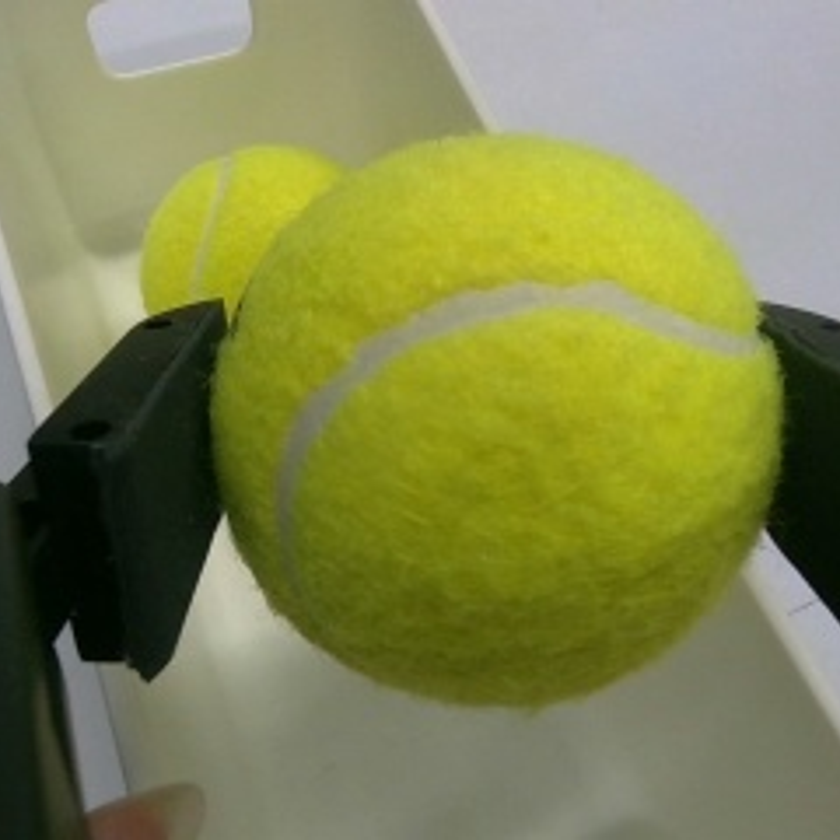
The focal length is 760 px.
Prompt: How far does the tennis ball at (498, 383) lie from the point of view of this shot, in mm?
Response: 74 mm.

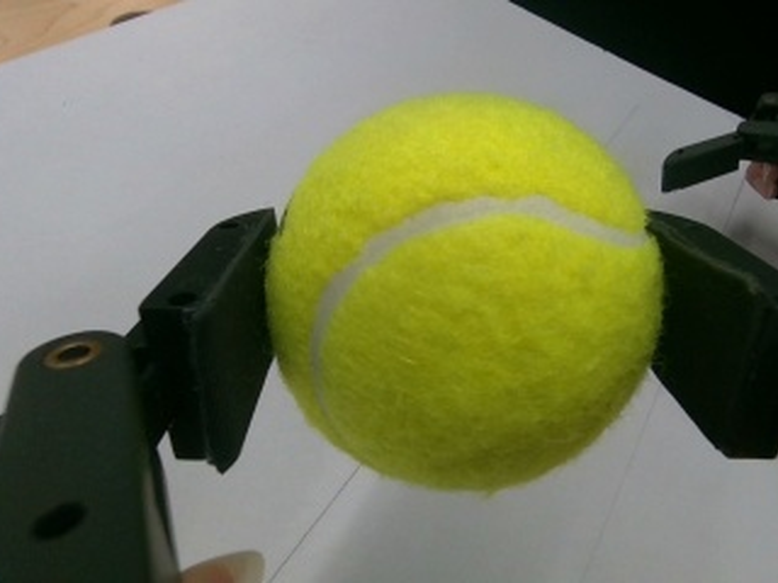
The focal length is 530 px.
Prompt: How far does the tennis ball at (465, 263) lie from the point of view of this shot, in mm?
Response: 75 mm.

